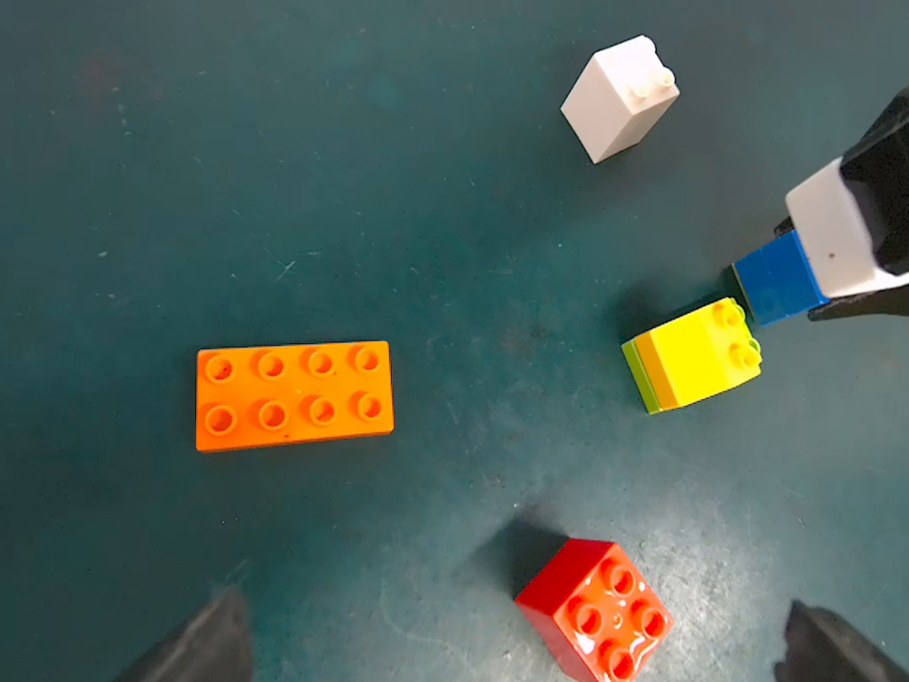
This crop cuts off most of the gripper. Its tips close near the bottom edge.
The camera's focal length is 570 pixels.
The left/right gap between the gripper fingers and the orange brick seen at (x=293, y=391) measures 78 millimeters to the left.
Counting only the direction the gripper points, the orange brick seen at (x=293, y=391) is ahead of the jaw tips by 102 millimeters.
